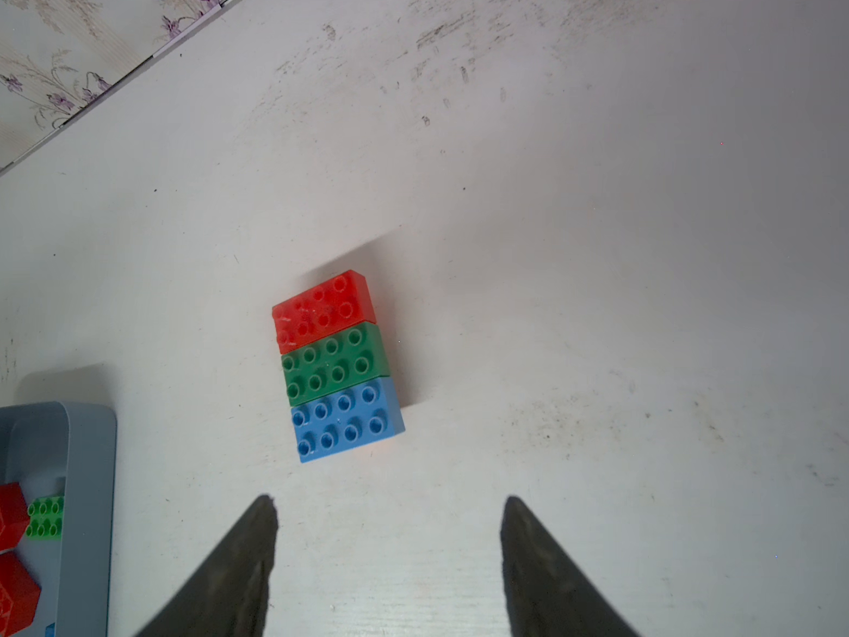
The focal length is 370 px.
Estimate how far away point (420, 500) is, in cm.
22.9
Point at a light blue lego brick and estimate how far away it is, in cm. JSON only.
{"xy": [351, 417], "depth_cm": 21.3}
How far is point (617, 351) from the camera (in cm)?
20.3
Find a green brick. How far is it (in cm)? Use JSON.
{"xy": [343, 359], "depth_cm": 22.1}
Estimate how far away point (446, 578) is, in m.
0.22
